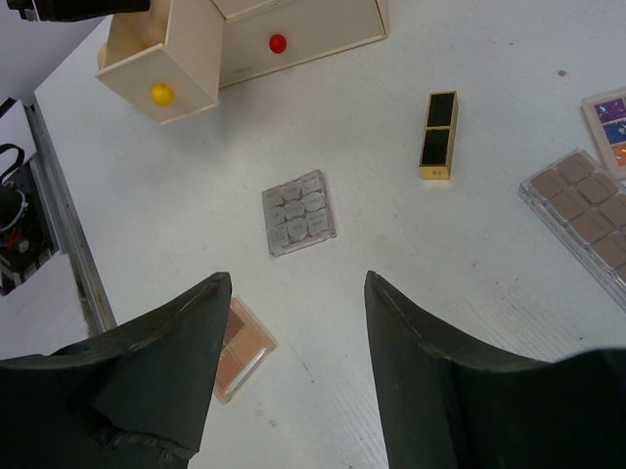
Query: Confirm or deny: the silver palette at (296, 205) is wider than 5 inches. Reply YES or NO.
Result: NO
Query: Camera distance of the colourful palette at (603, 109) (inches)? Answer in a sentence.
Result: The distance from the camera to the colourful palette at (603, 109) is 11 inches.
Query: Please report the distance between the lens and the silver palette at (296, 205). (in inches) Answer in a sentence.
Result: The photo places the silver palette at (296, 205) at a depth of 14 inches.
